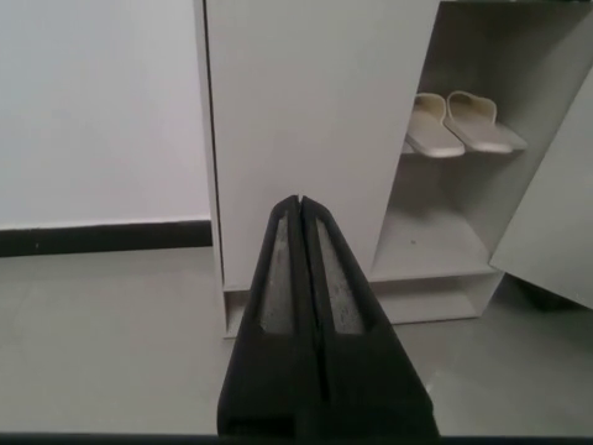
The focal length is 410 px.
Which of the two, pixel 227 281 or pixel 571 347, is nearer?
pixel 227 281

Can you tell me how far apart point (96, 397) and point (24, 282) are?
36.4 cm

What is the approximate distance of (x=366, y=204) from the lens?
66.2 cm

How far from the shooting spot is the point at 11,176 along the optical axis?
82.9cm

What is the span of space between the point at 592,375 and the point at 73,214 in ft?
3.892

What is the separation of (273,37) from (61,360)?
0.736m

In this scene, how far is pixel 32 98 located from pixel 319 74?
1.938 feet

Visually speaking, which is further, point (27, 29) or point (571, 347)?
point (571, 347)

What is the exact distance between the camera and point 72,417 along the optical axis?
0.705 meters

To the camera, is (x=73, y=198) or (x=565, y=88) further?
(x=73, y=198)

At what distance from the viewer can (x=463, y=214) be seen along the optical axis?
956 millimetres

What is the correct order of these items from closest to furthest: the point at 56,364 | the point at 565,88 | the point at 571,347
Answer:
the point at 565,88 < the point at 56,364 < the point at 571,347

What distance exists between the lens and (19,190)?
853 mm

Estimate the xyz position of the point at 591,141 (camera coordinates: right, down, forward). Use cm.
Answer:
(44.5, -12.2, 64.3)

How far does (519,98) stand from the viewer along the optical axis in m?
0.760

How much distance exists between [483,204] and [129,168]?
0.769 m

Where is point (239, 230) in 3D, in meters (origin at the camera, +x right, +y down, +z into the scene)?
(-0.091, 0.013, 0.630)

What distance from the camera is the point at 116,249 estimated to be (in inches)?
38.32

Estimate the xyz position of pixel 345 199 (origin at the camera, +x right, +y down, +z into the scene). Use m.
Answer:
(0.075, -0.036, 0.645)

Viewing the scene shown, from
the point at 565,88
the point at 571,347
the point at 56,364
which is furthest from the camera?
the point at 571,347

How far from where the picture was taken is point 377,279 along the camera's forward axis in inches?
30.73

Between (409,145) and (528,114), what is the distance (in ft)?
0.729

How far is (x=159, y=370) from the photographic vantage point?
2.577ft
